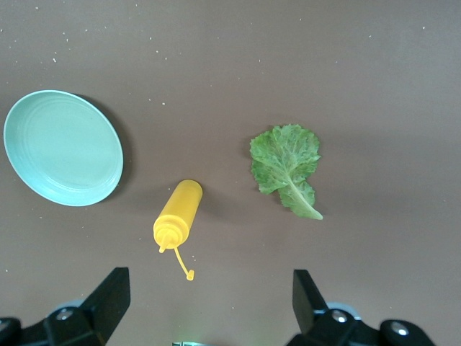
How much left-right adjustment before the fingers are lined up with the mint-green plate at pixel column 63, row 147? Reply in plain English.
28 centimetres left, roughly.

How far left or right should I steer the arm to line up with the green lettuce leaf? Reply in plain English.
Maybe 10 centimetres right.

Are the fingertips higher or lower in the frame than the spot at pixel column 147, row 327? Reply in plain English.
The fingertips are higher in the frame.

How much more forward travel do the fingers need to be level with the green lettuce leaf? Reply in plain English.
29 centimetres.

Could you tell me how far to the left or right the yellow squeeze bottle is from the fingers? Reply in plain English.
It's 6 centimetres left.

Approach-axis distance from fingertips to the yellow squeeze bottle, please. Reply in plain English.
19 centimetres along the approach axis.

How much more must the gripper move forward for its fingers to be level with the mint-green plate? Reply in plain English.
33 centimetres or so.

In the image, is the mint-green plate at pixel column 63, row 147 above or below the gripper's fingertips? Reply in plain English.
The mint-green plate at pixel column 63, row 147 appears above the gripper's fingertips in the image.

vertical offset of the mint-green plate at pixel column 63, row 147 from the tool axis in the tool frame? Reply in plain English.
It's 7 centimetres up.

